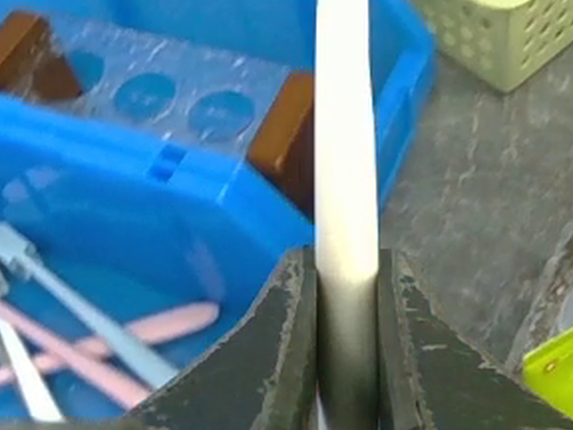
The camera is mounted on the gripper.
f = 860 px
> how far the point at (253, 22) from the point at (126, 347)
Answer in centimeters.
19 cm
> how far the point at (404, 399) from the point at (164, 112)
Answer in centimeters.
37 cm
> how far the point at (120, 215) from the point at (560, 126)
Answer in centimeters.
25 cm
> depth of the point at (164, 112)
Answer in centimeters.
44 cm
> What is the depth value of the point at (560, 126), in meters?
0.48 m
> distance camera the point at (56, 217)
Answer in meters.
0.45 m
